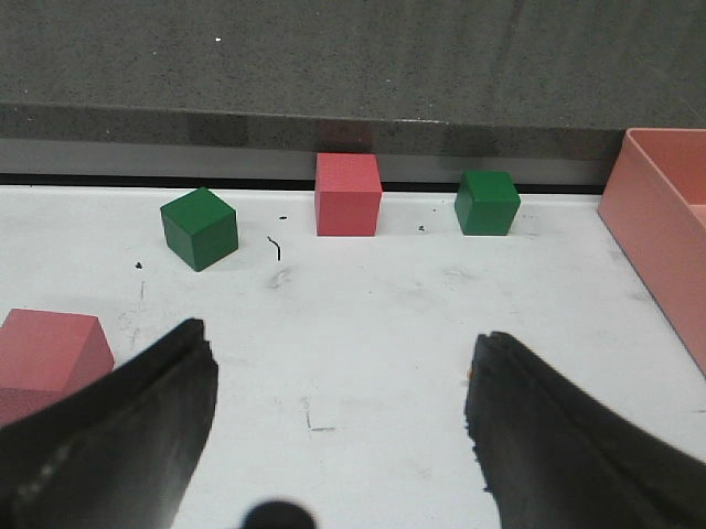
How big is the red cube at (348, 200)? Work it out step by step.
Physical span ≈ 8.1 cm
Edges: (348, 154), (348, 235)
Span in the image = 235 − 154 = 81 px
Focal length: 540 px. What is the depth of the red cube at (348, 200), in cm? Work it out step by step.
Distance from the camera = focal length × physical span ÷ span in the image = 540 × 8.1 ÷ 81 = 54.0 cm
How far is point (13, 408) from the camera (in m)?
0.355
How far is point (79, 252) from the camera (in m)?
0.498
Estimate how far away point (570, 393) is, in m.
0.088
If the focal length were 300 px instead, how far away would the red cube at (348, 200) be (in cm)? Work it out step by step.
Distance from the camera = focal length × physical span ÷ span in the image = 300 × 8.1 ÷ 81 = 30.0 cm
